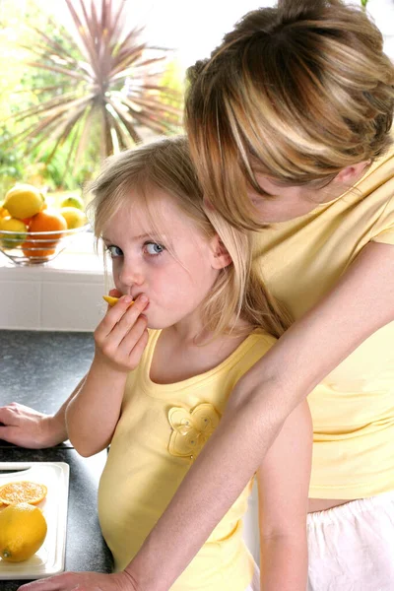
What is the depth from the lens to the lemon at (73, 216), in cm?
225.8
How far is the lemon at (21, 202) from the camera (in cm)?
216.0
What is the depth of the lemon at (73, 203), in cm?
234.0
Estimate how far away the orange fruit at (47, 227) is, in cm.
217.8
